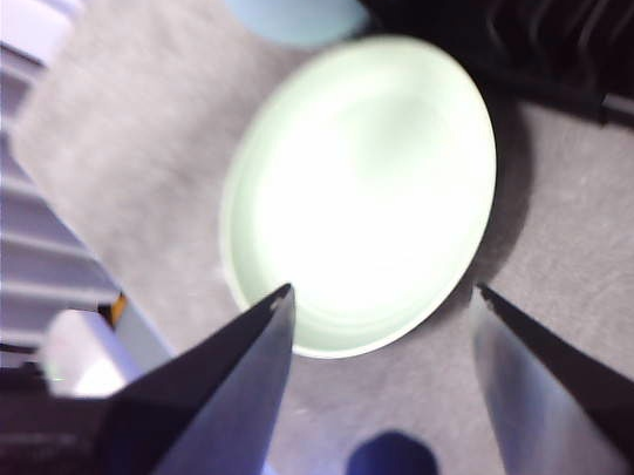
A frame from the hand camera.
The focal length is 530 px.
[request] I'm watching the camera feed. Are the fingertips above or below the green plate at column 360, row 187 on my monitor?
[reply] Below.
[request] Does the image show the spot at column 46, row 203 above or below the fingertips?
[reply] Above.
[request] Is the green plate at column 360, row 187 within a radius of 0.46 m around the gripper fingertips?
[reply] Yes.
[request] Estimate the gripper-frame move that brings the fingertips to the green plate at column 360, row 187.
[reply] Left by 0.015 m, down by 0.049 m, forward by 0.211 m.
